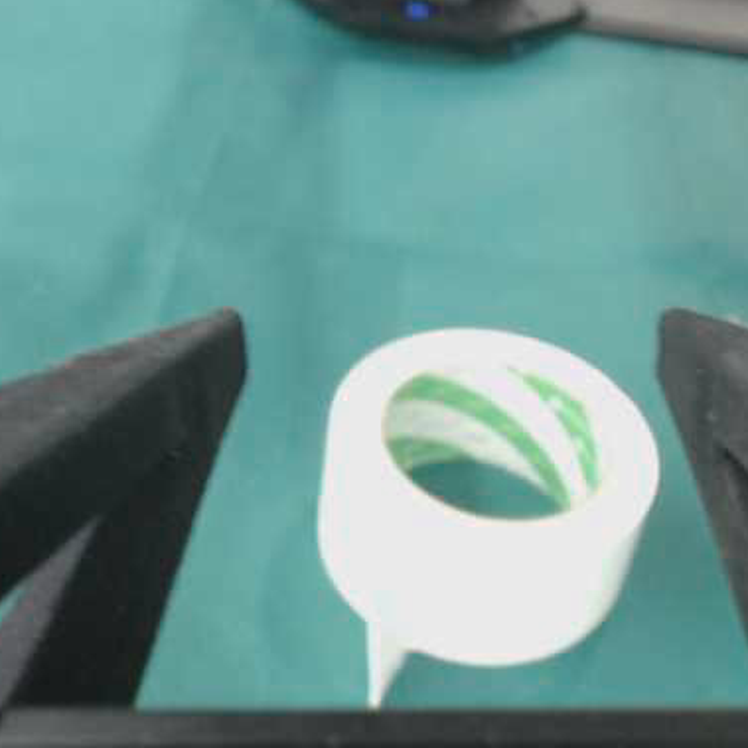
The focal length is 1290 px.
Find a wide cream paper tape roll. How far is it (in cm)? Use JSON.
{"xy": [450, 585], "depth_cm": 36.2}
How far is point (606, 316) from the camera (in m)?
0.57
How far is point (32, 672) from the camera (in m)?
0.11
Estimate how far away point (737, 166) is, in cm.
69.6
